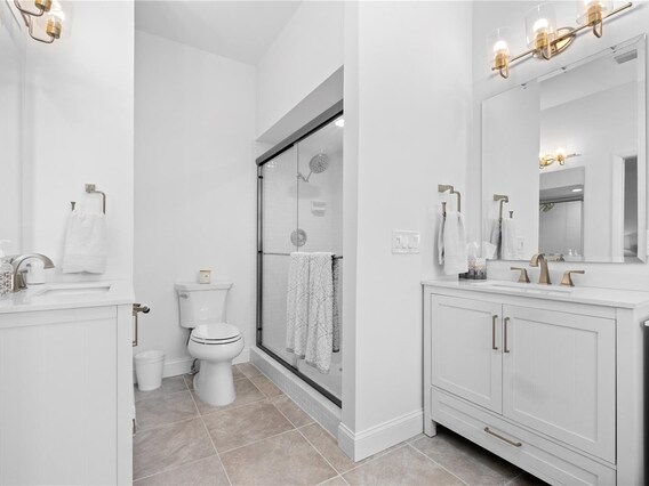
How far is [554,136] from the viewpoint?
1.89 m

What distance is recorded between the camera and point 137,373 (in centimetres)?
254

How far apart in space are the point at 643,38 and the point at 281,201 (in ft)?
7.76

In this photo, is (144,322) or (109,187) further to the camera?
(144,322)

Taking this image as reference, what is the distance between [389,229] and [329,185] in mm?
976

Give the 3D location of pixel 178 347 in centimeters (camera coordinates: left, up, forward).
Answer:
(121, -87, 289)

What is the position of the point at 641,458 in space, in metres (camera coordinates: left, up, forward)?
(-1.11, -0.76, 1.20)

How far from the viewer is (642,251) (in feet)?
5.09

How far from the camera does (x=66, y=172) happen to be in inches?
72.8

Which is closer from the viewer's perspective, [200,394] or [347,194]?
[347,194]

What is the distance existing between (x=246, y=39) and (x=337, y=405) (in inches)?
114

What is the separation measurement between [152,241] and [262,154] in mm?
1213

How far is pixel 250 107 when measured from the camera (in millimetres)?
3281

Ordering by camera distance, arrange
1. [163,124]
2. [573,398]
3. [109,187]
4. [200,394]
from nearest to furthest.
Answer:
[573,398] → [109,187] → [200,394] → [163,124]

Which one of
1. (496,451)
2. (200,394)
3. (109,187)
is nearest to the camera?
(496,451)

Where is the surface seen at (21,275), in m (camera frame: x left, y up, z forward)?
(1.27, -0.14, 1.46)

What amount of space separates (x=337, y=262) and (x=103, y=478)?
4.94 ft

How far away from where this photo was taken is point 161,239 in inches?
112

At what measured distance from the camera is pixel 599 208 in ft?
5.64

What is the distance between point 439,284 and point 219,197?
6.84 feet

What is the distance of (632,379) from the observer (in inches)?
47.0

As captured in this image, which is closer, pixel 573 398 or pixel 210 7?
pixel 573 398

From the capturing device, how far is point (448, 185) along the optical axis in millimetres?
2131
